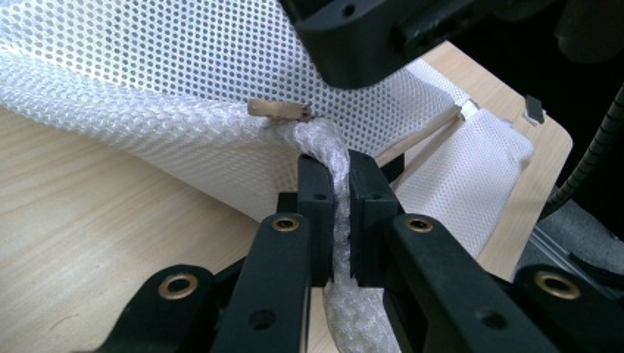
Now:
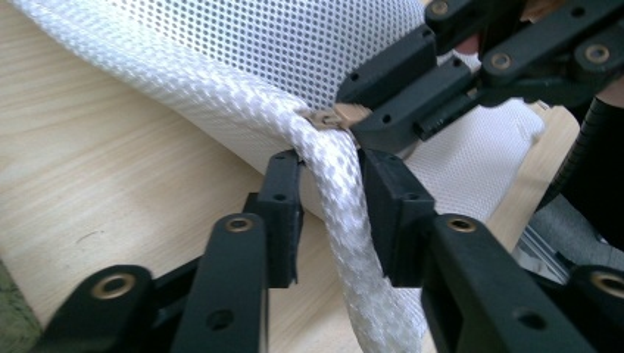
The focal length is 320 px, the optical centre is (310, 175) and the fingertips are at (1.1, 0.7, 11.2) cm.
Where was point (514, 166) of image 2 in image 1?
[503, 196]
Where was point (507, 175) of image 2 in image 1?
[495, 207]
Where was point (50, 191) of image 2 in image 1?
[22, 278]
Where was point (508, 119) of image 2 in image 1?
[495, 145]
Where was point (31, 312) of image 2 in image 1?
out of view
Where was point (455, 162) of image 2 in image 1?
[440, 198]
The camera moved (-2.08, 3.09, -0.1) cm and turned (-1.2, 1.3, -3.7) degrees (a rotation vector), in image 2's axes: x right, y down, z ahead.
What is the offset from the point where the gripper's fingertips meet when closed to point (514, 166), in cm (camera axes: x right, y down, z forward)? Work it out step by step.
In image 1: (503, 196)
Lens distortion: small
Without the rotation = (503, 196) rotated by (1.2, -1.3, 3.7) degrees = (491, 201)
Disparity in y = 201 - 166 = 35 px
Pixels from centre = 201 - 175 = 26 px
Depth = (focal length × move down - pixels from centre × move ahead) / disparity = (320 × 3.09 - 26 × (-0.1)) / 35 = (988.8 - (-2.6)) / 35 = 991.4 / 35 = 28.3 cm
Right of the camera ≈ 18.3 cm
Down from the camera ≈ -0.8 cm
Offset = (right, down, depth) - fingertips = (18.3, -0.8, 28.3) - (1.1, 0.7, 11.2) = (17.2, -1.5, 17.1) cm
Would closing now pinch that exact spot? no
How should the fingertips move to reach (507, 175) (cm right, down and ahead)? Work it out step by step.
In image 1: (495, 207)
Lens distortion: small
Without the rotation = (495, 207) rotated by (1.2, -1.3, 3.7) degrees = (483, 211)
Disparity in y = 211 - 175 = 36 px
Pixels from centre = 211 - 175 = 36 px
Depth = (focal length × move down - pixels from centre × move ahead) / disparity = (320 × 3.09 - 36 × (-0.1)) / 36 = (988.8 - (-3.6)) / 36 = 992.4 / 36 = 27.6 cm
Right of the camera = (x - centre x) × depth / focal length = (507 - 310) × 27.6 / 320 = 17.0 cm
Down from the camera = (y - centre y) × depth / focal length = (175 - 175) × 27.6 / 320 = 0.0 cm
Offset = (right, down, depth) - fingertips = (17.0, 0.0, 27.6) - (1.1, 0.7, 11.2) = (15.9, -0.7, 16.4) cm
Would closing now pinch that exact spot? no
